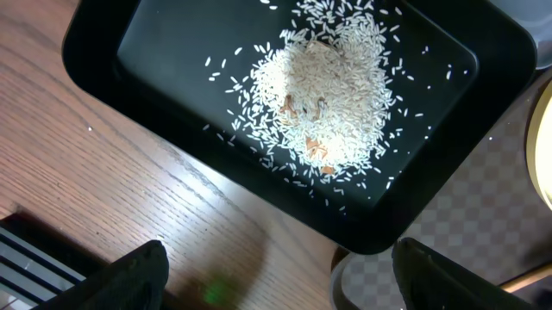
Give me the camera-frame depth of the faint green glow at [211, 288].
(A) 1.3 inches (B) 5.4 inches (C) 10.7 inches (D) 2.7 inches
(C)
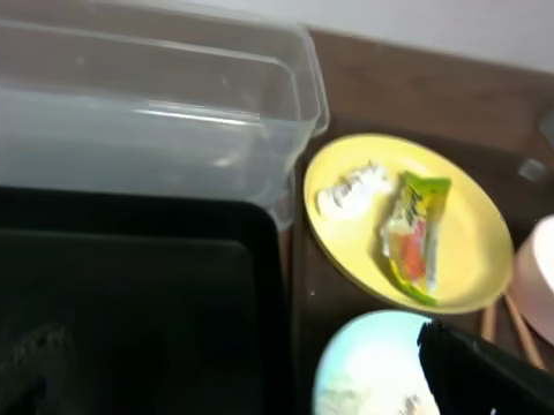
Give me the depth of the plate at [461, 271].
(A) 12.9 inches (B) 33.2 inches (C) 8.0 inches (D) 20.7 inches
(A)
